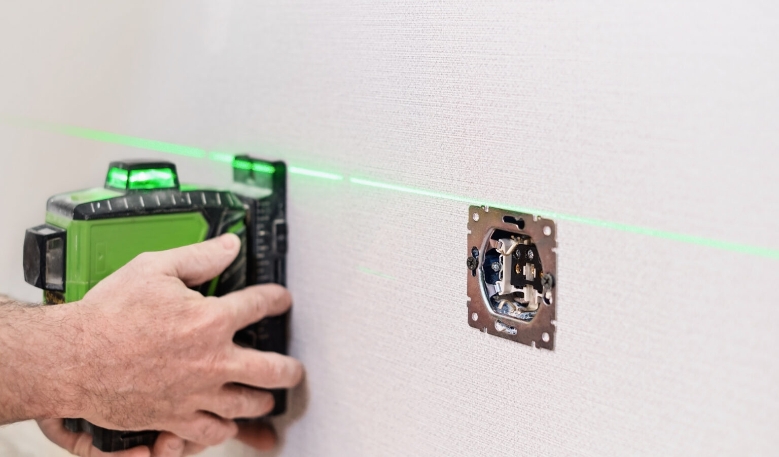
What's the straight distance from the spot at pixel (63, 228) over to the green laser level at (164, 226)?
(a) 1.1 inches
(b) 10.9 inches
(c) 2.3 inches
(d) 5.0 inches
c
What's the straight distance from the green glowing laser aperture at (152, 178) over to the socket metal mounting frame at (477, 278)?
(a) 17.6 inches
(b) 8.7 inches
b
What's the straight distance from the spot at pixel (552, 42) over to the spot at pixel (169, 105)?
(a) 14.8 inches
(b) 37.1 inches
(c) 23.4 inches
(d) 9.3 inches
a
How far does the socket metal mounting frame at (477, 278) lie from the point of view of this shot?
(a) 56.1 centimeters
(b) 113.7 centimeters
a
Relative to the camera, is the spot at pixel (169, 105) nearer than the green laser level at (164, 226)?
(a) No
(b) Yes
a
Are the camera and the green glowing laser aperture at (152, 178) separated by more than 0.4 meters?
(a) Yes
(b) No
a
